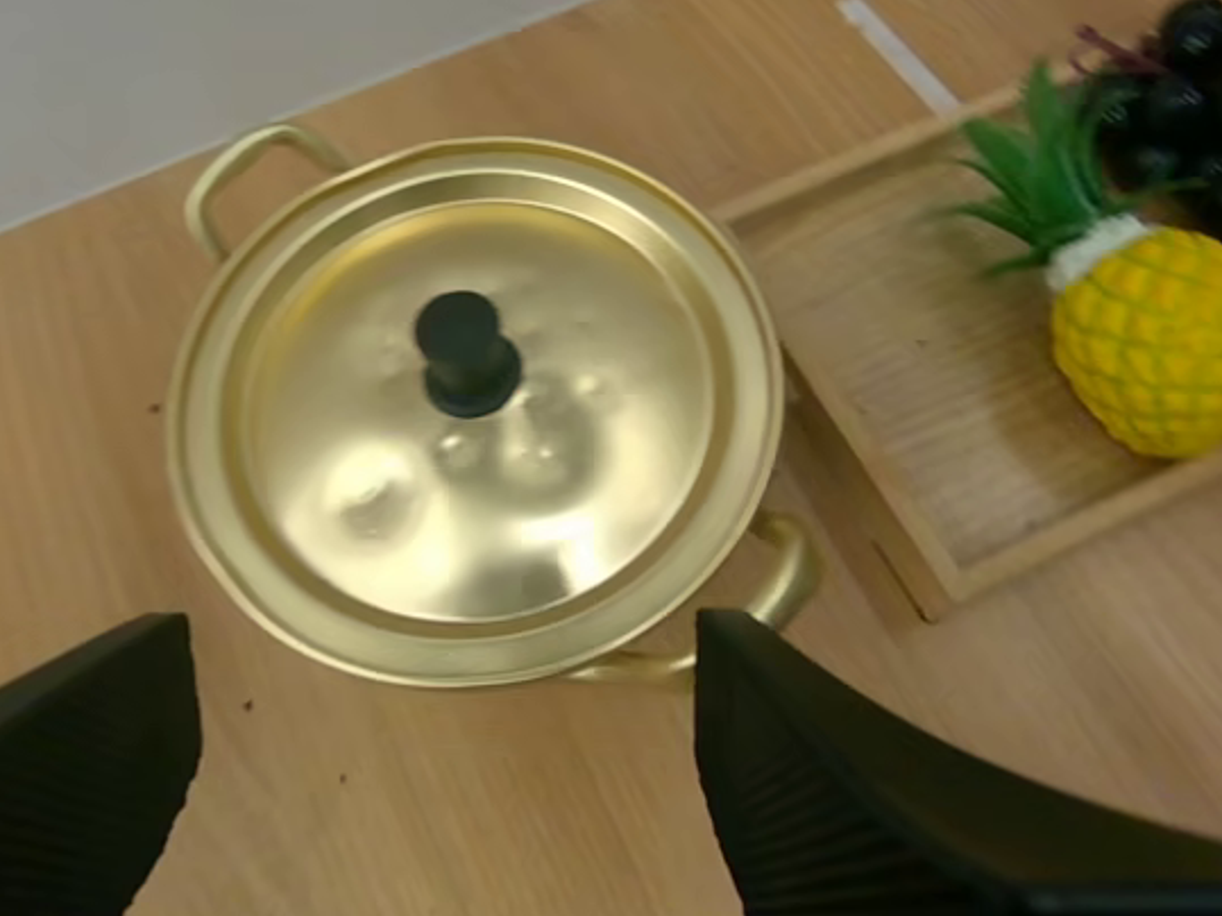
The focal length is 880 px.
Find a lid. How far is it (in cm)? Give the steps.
Position in the image: (477, 418)
Endpoints: (171, 412), (778, 412)
Apparent size = 778 - 171 = 607 px
Physical size ~ 16.8 cm
Distance from the camera = focal length * physical size / apparent size = 880 * 16.8 / 607 = 24.4 cm
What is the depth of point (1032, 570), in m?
0.282
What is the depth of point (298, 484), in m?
0.240
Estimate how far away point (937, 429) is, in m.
0.296
